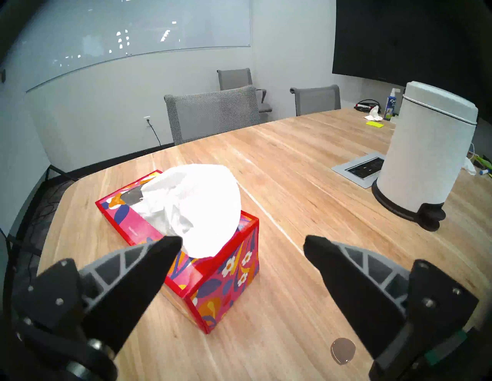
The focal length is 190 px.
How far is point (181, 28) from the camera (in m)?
1.792
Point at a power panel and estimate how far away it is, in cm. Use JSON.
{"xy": [359, 170], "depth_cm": 53.3}
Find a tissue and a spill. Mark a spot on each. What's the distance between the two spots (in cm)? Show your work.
Tissue: at (197, 204), depth ≈ 21.5 cm
Spill: at (343, 350), depth ≈ 19.4 cm
Offset across the image ≈ 25.8 cm
Depth offset = 21.5 − 19.4 = 2.1 cm
Total distance = √(offset across the image² + depth offset²) = √(25.8² + 2.1²) = 25.9 cm
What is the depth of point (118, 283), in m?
0.059
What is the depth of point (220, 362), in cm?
19.5
